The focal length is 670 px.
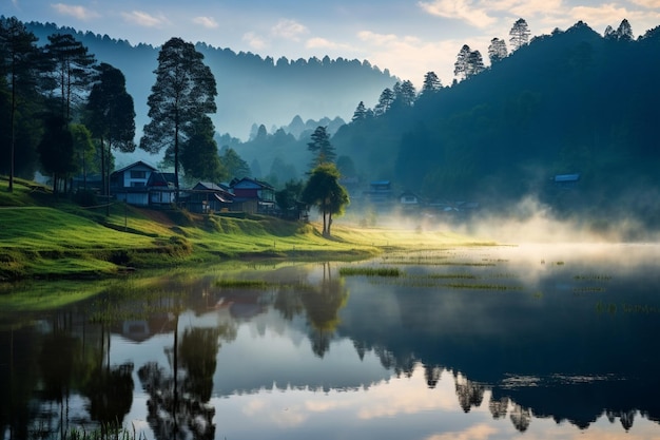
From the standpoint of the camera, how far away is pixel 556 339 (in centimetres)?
3566

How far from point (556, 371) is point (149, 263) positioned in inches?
2082

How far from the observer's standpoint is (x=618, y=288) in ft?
191

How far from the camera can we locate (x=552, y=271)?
76062 mm

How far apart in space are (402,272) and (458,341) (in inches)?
1464

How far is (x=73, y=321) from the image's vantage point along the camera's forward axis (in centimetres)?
3878

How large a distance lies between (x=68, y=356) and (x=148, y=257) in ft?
145

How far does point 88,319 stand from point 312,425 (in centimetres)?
2175

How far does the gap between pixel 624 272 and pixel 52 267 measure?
59578 millimetres

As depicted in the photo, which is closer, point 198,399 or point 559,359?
point 198,399

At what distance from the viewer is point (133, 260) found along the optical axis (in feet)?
233

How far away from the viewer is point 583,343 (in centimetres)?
3453

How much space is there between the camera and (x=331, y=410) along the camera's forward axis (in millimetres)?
24156

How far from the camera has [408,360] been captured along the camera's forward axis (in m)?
31.5

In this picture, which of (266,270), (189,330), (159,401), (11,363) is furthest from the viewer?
(266,270)

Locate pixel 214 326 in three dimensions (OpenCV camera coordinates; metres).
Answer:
(-6.75, 6.23, 39.12)

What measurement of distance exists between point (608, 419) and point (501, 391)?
4.25 metres

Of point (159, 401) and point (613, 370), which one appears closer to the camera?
point (159, 401)

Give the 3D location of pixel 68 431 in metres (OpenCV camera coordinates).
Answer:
(-8.18, 6.58, 20.88)

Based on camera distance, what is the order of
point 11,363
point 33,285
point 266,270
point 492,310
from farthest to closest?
point 266,270
point 33,285
point 492,310
point 11,363

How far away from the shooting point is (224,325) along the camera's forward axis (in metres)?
39.7

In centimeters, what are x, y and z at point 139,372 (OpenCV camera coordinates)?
(-803, 645, 2822)

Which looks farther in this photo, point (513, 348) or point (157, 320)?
point (157, 320)
